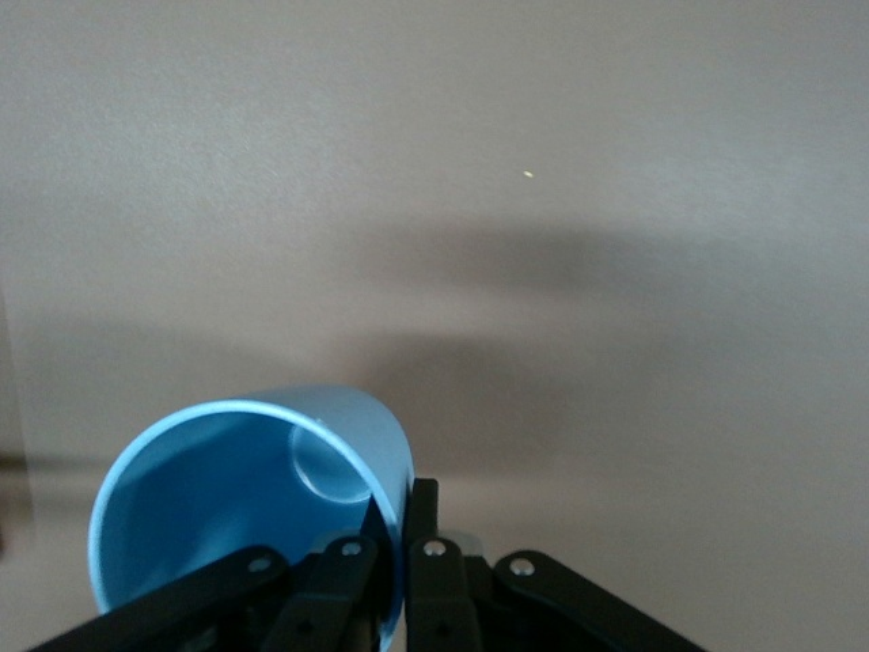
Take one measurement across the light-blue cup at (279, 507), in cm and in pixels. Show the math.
True size ≈ 7.8 cm
Edges: (103, 483), (404, 525)
Apparent size = sqrt((404 - 103)^2 + (525 - 483)^2) = 304 px
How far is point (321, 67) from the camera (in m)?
0.243
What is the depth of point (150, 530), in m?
0.149
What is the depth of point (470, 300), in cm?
27.2
